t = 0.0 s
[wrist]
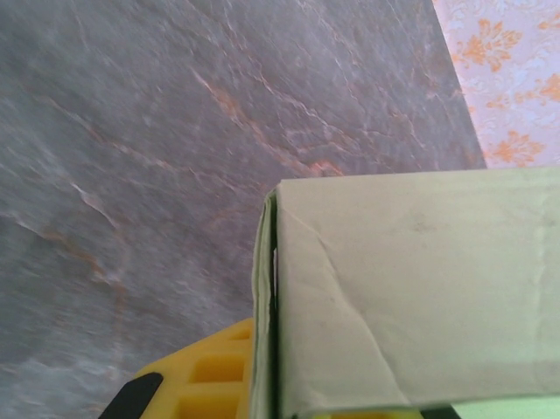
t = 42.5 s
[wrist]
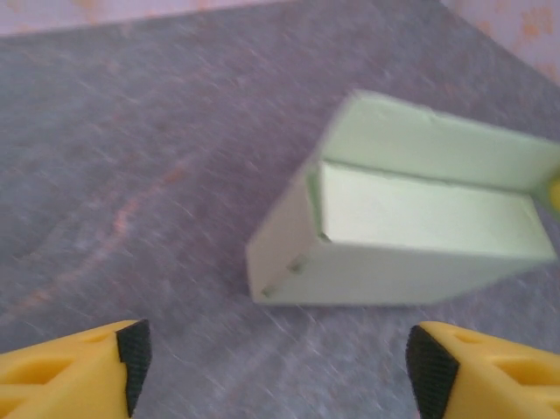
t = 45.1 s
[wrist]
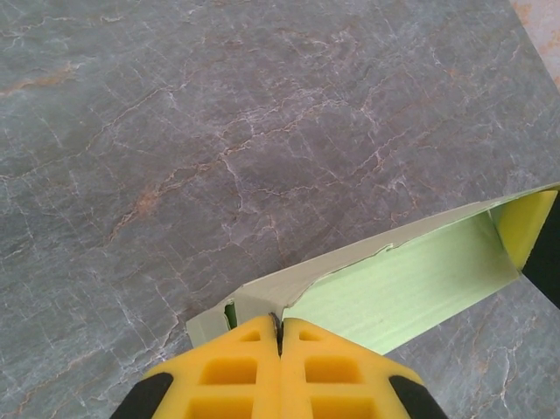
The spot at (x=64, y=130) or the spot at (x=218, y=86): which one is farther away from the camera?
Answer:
the spot at (x=218, y=86)
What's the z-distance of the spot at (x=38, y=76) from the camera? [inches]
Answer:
8.5 inches
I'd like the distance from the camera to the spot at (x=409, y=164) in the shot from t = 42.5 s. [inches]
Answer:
6.5 inches
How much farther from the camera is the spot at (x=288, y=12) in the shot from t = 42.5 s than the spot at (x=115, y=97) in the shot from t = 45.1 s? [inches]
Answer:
10.9 inches
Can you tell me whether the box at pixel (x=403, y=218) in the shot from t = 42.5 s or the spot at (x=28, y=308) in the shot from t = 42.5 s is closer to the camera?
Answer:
the box at pixel (x=403, y=218) in the shot from t = 42.5 s
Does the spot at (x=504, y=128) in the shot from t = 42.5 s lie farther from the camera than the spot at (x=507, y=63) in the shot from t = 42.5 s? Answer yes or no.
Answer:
no
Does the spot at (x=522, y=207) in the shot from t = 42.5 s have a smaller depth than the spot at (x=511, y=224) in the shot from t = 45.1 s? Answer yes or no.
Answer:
no
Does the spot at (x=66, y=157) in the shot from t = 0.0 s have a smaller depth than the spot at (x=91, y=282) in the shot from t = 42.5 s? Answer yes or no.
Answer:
yes
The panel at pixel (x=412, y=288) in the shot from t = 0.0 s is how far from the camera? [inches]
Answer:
2.6 inches
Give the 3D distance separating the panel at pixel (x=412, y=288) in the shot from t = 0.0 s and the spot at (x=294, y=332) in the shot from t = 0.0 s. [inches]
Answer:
0.9 inches
